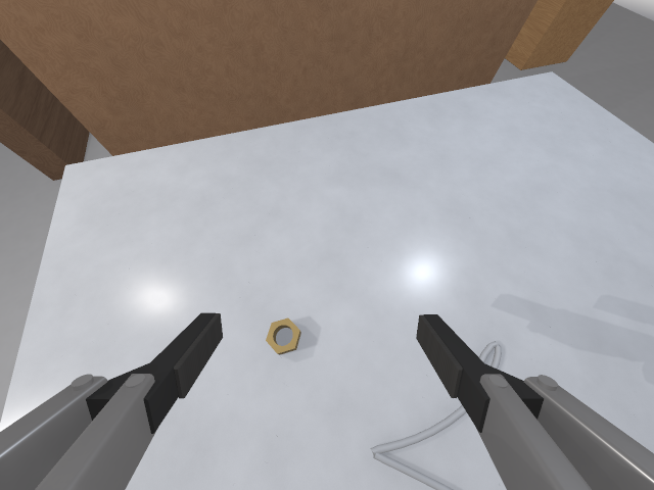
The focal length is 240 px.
Between the nut @ (274, 332) and the point at (518, 0), which is further from where the shot was taken? Answer in a sentence.
=> Of the point at (518, 0) and the nut @ (274, 332), the more distant from the viewpoint is the point at (518, 0).
Depth estimate for the point at (95, 143), please. Answer in a sentence.
=> The camera sees the point at (95, 143) at a depth of 160.7 centimeters.
What's the camera depth reading for the point at (179, 104)? Answer in a sentence.
=> From the viewpoint of this photo, the point at (179, 104) is 49.6 centimeters away.
